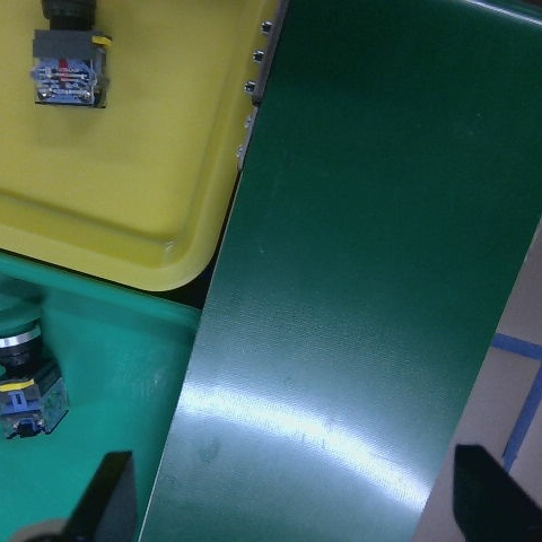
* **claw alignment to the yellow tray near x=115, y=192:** 10 cm left, then 9 cm up
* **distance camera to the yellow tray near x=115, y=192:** 33 cm
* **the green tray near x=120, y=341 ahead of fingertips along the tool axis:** 19 cm
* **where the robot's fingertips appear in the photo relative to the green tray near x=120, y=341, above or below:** below
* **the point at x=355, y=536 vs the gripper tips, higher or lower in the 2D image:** lower
